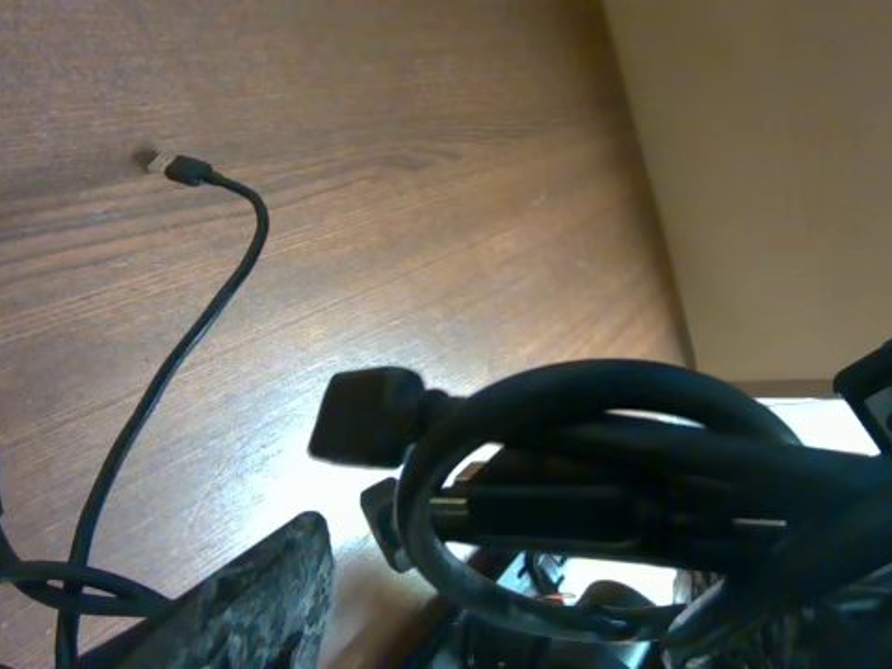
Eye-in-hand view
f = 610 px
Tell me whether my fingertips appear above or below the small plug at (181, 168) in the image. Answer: Below.
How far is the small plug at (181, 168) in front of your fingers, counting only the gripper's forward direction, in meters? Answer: Roughly 0.276 meters.
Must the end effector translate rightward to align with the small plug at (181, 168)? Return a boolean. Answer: False
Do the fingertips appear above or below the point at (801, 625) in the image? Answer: Above.
